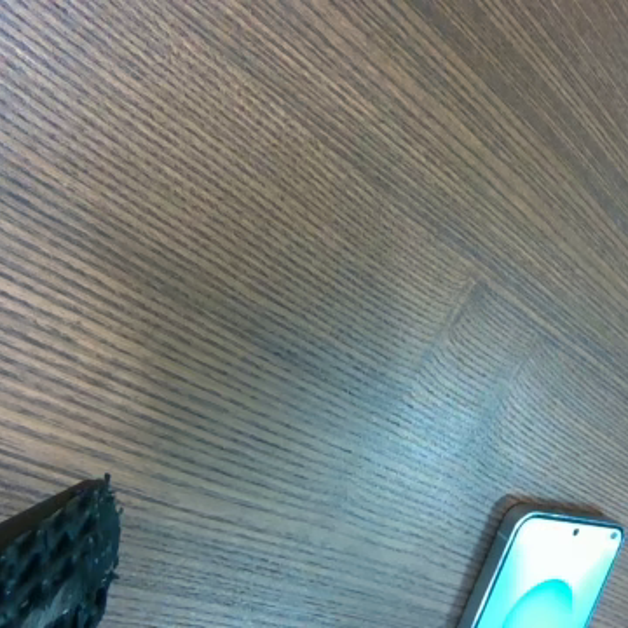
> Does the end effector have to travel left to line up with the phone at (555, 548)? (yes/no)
no
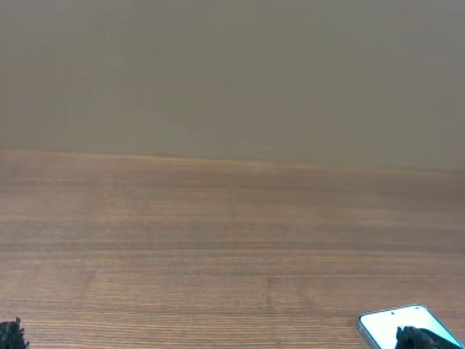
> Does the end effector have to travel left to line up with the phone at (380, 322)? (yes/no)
no
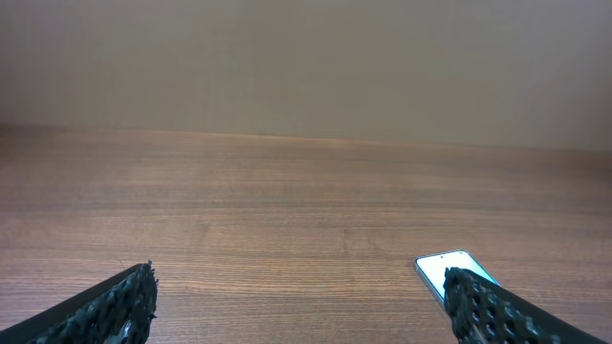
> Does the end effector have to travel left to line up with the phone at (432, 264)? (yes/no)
no
